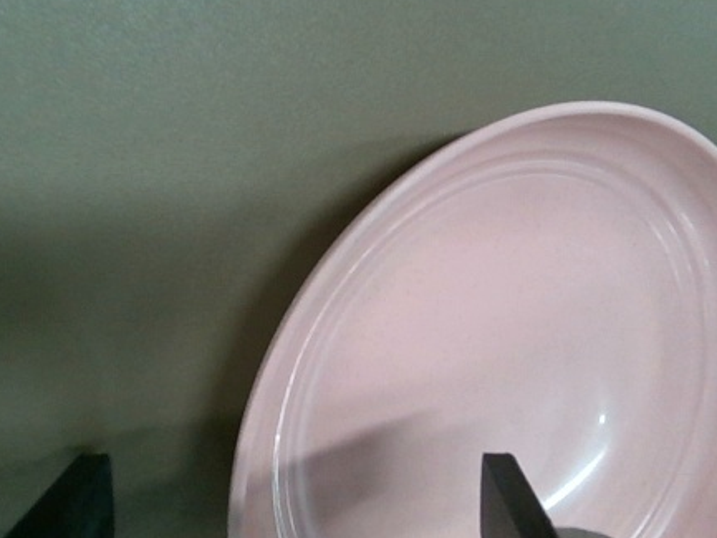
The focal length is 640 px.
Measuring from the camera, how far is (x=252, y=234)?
15.5cm

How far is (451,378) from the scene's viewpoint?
0.190 meters

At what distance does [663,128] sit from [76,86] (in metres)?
0.150

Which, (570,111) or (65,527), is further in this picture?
(570,111)

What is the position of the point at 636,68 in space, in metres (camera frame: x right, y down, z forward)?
(0.088, -0.063, 0.201)

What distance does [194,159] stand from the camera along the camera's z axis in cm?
14.5

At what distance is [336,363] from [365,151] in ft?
0.180

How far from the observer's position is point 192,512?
16.6cm

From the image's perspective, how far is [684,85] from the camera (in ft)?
0.696

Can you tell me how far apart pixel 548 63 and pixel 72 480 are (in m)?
0.164

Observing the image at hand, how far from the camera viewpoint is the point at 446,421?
0.632 ft

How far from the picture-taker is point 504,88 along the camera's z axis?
0.589 ft

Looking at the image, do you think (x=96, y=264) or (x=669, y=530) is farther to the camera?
(x=669, y=530)

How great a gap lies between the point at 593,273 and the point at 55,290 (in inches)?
6.15

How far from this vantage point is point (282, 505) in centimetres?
16.4

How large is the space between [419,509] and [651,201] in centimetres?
11.8

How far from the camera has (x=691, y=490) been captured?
0.779ft

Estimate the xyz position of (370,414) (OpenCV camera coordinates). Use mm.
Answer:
(3, 40, 179)

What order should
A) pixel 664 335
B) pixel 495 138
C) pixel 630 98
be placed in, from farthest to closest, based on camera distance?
pixel 664 335
pixel 630 98
pixel 495 138

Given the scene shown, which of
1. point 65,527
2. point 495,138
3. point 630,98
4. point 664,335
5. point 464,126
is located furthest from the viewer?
point 664,335

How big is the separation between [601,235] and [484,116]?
57 mm

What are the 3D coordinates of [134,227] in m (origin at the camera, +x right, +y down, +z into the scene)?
(-0.050, -0.009, 0.142)

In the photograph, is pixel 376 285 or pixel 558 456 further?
pixel 558 456
